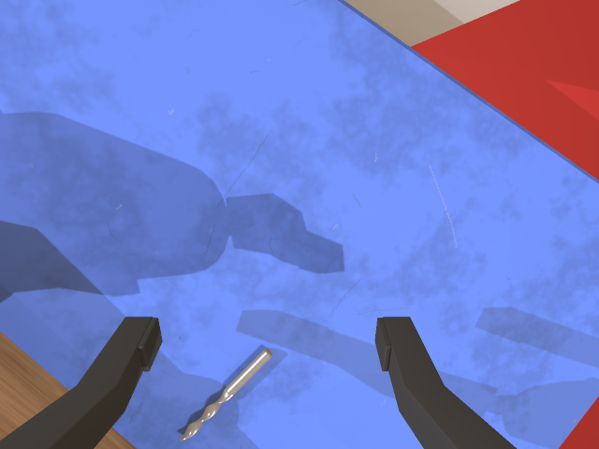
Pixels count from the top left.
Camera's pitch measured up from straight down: 17°
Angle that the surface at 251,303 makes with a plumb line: 90°
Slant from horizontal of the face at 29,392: 90°
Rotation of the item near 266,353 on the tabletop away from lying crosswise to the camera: 46°
